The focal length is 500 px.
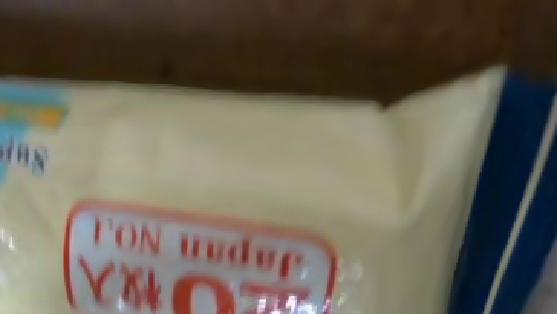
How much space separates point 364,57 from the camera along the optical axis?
0.275 ft

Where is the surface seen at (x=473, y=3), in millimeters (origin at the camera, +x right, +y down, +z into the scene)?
(28, -22, 78)

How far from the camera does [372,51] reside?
83 mm

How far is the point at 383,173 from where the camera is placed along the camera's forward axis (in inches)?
2.84

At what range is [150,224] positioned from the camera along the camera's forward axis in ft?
0.232

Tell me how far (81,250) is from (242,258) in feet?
0.081

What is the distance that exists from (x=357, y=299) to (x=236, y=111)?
0.033 meters

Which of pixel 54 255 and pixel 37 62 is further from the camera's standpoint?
pixel 37 62

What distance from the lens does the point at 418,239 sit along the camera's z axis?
72 mm

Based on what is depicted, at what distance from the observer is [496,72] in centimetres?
7.8

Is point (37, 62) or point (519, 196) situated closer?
point (519, 196)

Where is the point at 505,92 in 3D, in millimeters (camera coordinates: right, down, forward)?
(30, -8, 72)

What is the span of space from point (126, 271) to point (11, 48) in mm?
58

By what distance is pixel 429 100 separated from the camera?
77 mm

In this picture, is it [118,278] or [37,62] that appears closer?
[118,278]

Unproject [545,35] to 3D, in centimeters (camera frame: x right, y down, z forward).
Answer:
(3.7, -1.7, 7.7)

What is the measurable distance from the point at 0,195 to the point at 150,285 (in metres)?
0.028

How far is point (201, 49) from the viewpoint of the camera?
9.0 centimetres

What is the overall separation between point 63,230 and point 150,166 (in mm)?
17

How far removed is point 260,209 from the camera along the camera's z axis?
0.231 ft

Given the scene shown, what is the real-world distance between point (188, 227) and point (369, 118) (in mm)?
31
